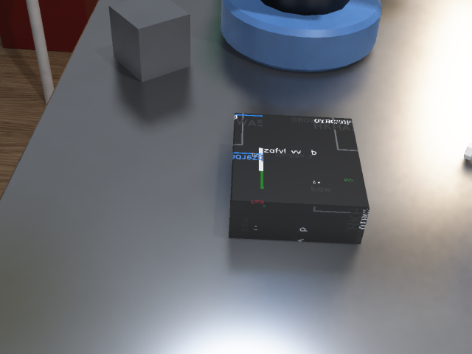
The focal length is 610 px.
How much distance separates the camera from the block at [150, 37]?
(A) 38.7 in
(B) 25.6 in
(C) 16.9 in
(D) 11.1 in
(C) 16.9 in
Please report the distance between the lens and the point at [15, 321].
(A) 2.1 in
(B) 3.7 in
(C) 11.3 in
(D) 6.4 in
(C) 11.3 in
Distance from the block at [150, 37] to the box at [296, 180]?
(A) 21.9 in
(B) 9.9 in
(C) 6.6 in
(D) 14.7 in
(C) 6.6 in
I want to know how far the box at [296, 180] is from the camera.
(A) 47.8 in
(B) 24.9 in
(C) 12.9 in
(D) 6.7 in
(C) 12.9 in
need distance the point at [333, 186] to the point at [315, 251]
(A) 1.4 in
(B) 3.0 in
(A) 1.4 in
